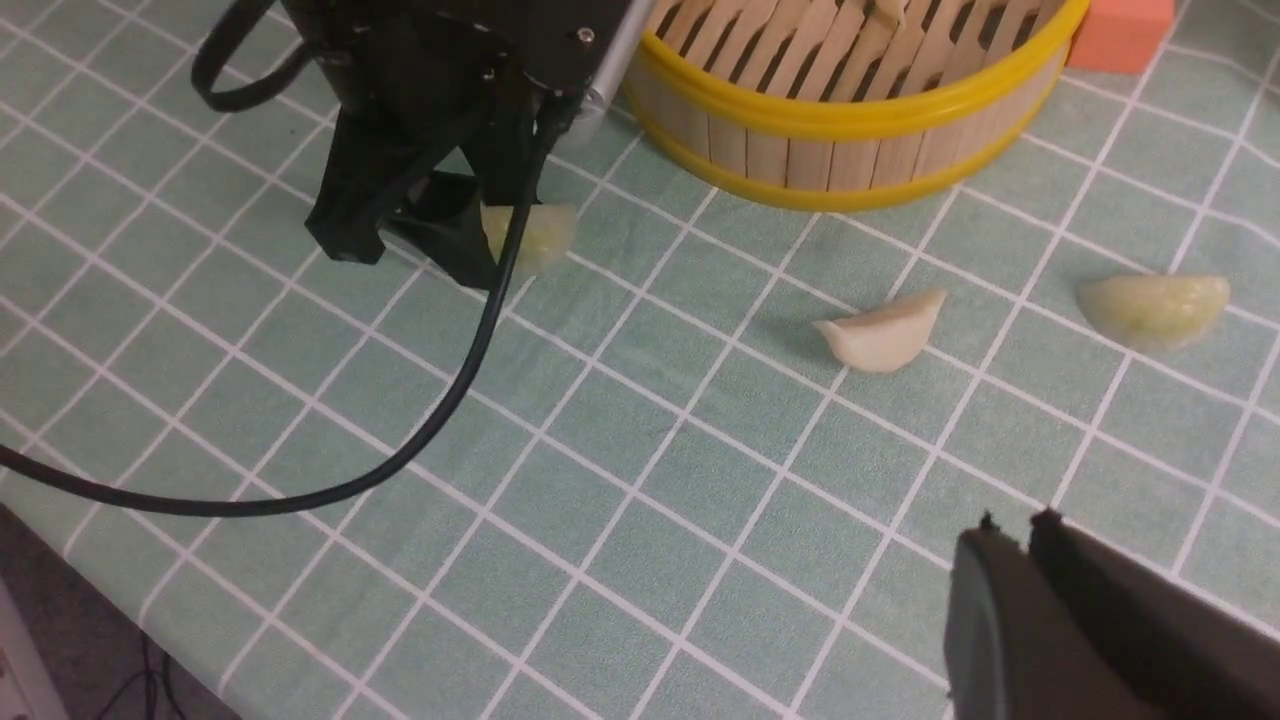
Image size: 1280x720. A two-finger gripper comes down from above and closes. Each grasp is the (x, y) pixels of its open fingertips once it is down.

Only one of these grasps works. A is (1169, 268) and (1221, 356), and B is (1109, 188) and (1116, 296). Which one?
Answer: A

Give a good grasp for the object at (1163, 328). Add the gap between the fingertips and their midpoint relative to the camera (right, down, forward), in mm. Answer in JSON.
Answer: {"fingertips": [[1151, 269], [1154, 368]], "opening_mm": 46, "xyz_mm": [204, -24, 377]}

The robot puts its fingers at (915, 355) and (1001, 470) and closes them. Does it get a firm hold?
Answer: No

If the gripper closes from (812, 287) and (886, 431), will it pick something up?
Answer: Yes

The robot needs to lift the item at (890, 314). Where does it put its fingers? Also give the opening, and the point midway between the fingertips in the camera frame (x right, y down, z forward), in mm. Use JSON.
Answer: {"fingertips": [[844, 290], [916, 400]], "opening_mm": 58, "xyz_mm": [93, -14, 381]}

